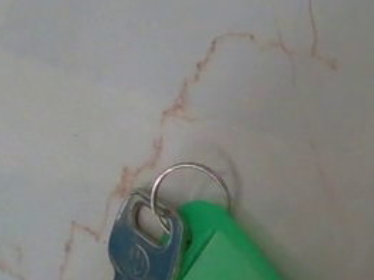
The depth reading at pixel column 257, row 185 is 11.3 cm.
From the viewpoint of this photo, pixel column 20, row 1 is 17.9 cm away.
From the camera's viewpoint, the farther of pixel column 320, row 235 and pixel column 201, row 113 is pixel column 201, row 113.
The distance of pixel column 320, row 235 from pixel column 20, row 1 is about 12.3 cm.
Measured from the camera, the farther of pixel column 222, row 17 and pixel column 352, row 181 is pixel column 222, row 17.
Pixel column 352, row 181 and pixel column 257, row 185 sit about 2.0 cm from each other.
